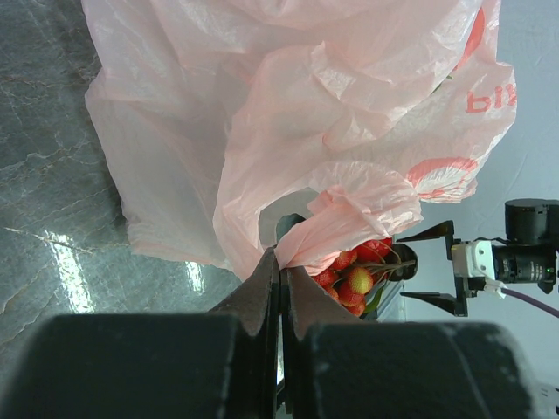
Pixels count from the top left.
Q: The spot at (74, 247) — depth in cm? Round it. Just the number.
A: 28
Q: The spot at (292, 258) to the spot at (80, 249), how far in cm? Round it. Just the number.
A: 23
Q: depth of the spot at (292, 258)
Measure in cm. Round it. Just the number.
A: 12
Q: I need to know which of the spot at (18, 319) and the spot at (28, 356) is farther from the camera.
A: spot at (18, 319)
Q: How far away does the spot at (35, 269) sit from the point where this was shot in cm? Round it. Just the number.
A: 26
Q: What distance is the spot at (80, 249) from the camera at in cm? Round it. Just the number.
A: 28
